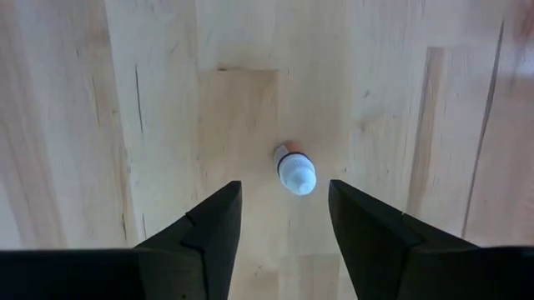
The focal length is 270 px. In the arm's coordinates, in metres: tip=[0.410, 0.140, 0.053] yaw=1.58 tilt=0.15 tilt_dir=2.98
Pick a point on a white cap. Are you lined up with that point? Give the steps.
White cap: pixel (295, 169)
Spot straight below the gripper: (286, 179)
Gap right in the picture ≈ 0.004 m
Gap up in the picture ≈ 0.004 m
Picture right, in the arm's axes = (cos(yaw), sin(yaw)) = (cos(1.58), sin(1.58)) = (-0.009, 1.000)
Picture up, in the arm's axes = (-sin(yaw), cos(yaw)) = (-1.000, -0.009)
Move = gap right × picture right + gap up × picture up = 0.004 × (-0.009, 1.000) + 0.004 × (-1.000, -0.009) = (-0.004, 0.004) m
Goal = tip + move = (0.410, 0.140) + (-0.004, 0.004) = (0.406, 0.144) m
Distance to move = √((-0.004)² + 0.004²) = 0.006 m
Lined up (within 0.02 m)? 0.006 < 0.02, so yes
